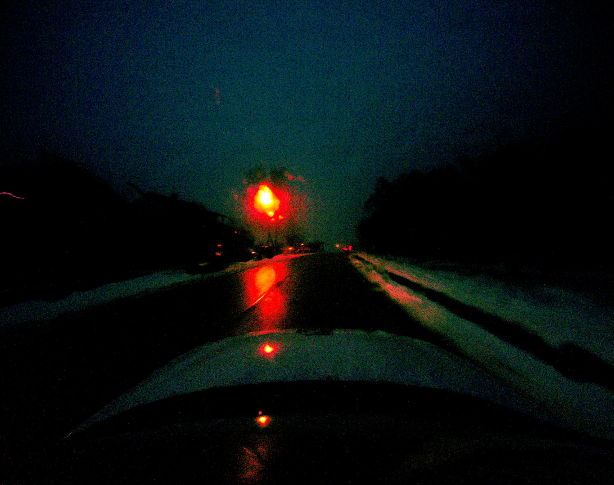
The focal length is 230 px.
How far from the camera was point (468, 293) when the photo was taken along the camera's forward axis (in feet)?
18.7

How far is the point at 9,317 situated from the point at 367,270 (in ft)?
36.1

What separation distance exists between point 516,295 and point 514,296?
0.37m

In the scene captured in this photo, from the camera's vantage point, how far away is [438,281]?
7.30 meters

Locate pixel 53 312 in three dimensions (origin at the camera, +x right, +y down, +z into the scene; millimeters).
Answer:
(-5407, 1479, 4825)

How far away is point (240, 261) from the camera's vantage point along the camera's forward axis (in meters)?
20.0

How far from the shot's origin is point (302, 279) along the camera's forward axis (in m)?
10.0

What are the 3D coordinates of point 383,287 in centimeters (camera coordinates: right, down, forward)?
(224, 141, 711)

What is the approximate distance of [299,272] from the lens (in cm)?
1256

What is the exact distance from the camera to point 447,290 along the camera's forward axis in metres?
6.36

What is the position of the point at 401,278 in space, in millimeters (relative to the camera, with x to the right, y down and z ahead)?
(3601, 1453, 9165)

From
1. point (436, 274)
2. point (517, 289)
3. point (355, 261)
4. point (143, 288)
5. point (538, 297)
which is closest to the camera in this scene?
point (538, 297)

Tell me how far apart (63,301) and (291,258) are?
21.8 meters

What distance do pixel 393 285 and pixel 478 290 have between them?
2.12 meters

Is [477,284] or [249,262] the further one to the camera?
[249,262]

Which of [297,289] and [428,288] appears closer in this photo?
[428,288]

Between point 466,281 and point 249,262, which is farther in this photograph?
point 249,262

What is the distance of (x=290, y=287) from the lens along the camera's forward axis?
8.03 meters

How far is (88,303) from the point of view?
5.44 meters

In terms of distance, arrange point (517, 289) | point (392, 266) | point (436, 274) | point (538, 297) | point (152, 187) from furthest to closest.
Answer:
1. point (392, 266)
2. point (436, 274)
3. point (517, 289)
4. point (538, 297)
5. point (152, 187)

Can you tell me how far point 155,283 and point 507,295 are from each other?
34.6 ft

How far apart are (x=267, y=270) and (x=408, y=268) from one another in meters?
7.84

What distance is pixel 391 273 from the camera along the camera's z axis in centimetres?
1051
